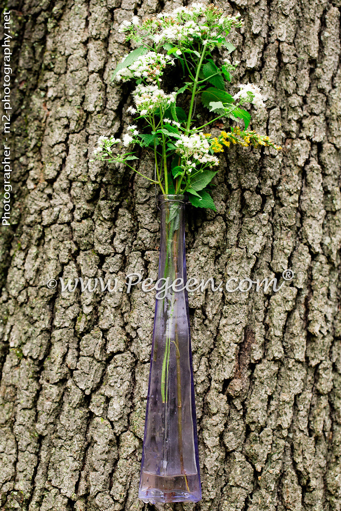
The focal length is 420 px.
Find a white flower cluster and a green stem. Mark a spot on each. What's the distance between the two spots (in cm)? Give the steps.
White flower cluster: pixel (184, 24), depth ≈ 36.6 cm
Green stem: pixel (191, 106), depth ≈ 36.8 cm
Difference across the image ≈ 7.1 cm
Depth difference = 36.8 - 36.6 = 0.2 cm
Distance = √(difference across the image² + depth difference²) = √(7.1² + 0.2²) = 7.1 cm
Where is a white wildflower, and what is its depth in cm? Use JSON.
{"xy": [146, 67], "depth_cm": 34.2}
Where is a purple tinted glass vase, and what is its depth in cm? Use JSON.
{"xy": [172, 376], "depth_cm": 34.7}
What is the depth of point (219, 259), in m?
0.394
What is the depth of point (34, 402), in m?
0.389
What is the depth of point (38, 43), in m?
0.434
